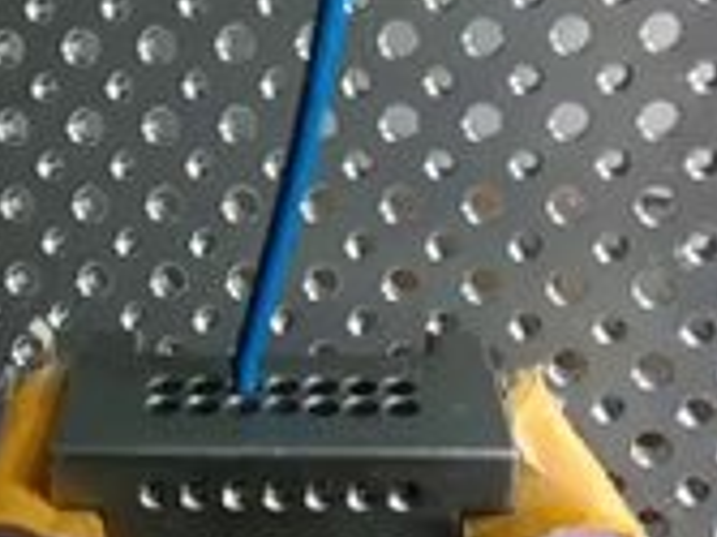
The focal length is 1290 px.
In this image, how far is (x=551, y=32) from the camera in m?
0.305

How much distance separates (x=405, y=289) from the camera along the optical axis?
0.327m

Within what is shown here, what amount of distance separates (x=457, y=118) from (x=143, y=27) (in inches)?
3.17

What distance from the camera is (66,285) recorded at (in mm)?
335

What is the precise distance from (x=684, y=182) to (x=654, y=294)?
0.028m

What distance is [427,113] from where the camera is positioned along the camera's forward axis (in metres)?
0.313

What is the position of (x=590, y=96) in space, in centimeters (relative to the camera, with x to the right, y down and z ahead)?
(5.4, -4.0, 30.7)

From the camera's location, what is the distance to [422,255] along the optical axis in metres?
0.321

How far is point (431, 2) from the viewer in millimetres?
308

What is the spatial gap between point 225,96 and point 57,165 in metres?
0.050

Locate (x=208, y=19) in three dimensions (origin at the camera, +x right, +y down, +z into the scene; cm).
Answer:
(-3.7, -6.1, 31.4)

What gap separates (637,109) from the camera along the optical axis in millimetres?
307

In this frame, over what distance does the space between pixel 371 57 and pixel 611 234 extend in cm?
7.2

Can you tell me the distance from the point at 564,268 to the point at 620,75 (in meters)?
0.048

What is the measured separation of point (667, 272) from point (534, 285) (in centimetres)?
3.1

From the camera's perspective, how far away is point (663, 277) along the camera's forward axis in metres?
0.317

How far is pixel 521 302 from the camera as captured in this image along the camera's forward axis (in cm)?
32.1

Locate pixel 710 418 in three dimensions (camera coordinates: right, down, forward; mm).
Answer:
(85, 36, 322)
